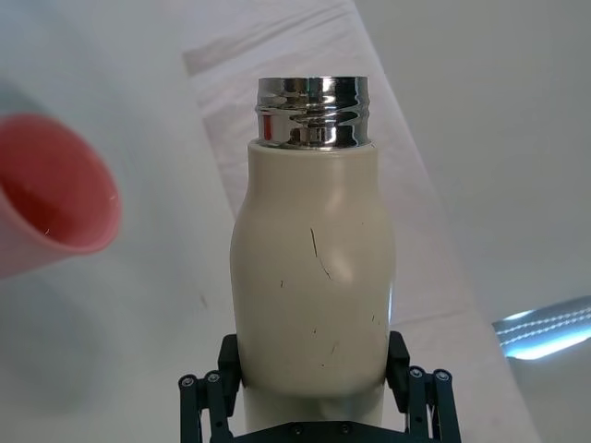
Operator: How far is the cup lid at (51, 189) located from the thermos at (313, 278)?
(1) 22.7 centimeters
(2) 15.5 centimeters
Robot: 2
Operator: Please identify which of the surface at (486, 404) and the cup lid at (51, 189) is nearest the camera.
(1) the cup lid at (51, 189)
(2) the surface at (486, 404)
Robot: 1
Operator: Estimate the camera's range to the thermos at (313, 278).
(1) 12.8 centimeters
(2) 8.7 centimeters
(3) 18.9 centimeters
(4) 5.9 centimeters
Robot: 1
